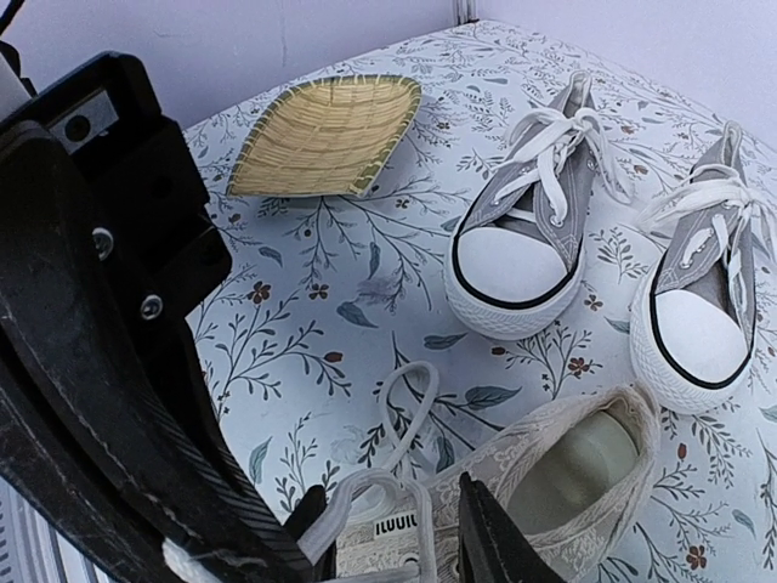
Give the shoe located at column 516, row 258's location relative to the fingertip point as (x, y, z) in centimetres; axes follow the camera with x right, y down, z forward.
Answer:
(7.0, -6.9, 13.2)
